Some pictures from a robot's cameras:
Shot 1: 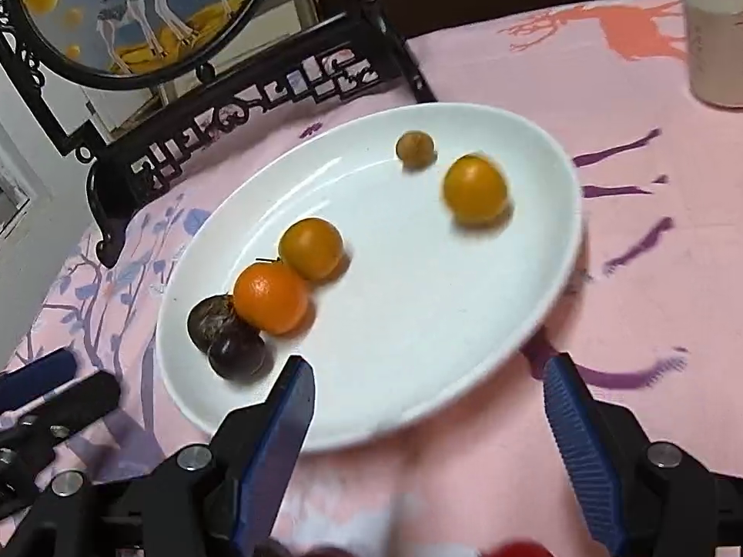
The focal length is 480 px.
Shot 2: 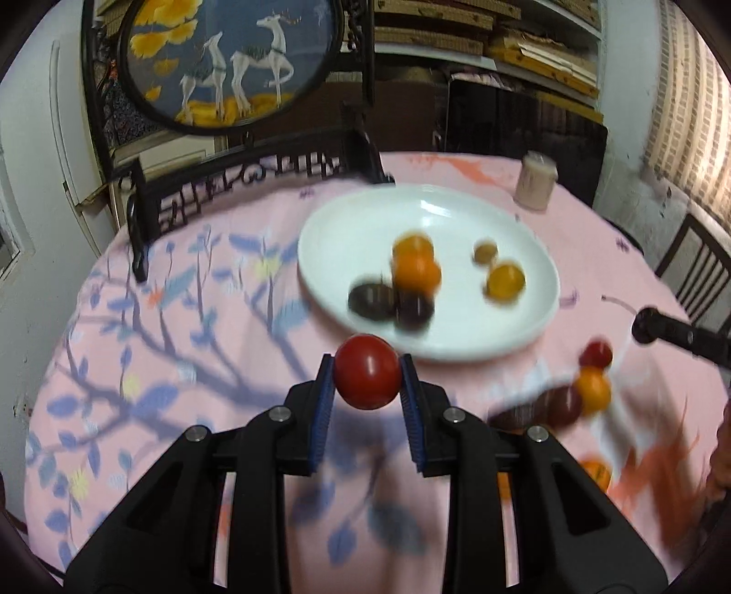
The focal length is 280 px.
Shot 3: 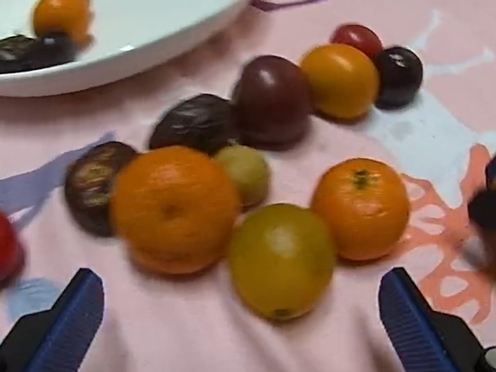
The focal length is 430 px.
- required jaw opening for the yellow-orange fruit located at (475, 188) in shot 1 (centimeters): 3.6
